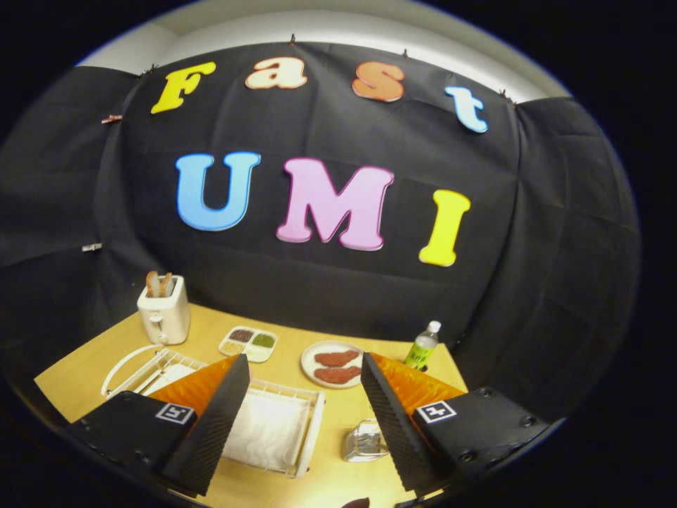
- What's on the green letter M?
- The M is pink or purple, not green, and nothing is on it.
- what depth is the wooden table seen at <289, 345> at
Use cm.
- 61.4 centimeters
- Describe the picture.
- A two-fingered gripper with orange and black jaws faces a light wooden table holding a white toaster, a divided tray, a plate of meat-like pieces, a bottle and a rack, in front of a black cloth with colorful letters.
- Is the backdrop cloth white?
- No, it's black.
